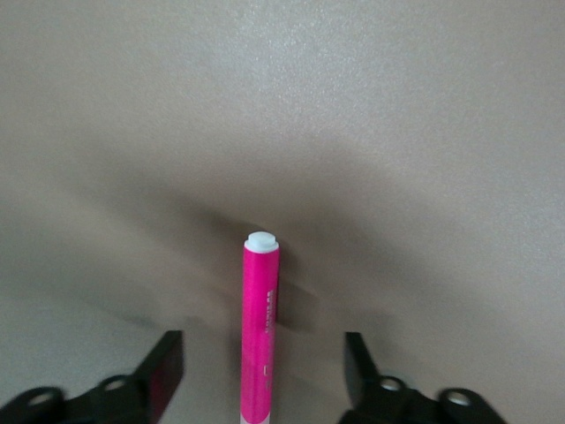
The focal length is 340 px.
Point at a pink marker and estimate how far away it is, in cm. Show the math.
Location: (259, 336)
Edges: (242, 327), (275, 328)
Span in pixels = √((275 − 242)² + (328 − 327)²) = 33 px
Physical span ≈ 1.5 cm
Depth = focal length × physical span ÷ span in pixels = 340 × 1.5 ÷ 33 = 15.5 cm
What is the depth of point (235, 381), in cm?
17.5
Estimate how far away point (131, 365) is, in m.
0.175
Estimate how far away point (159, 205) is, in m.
0.152
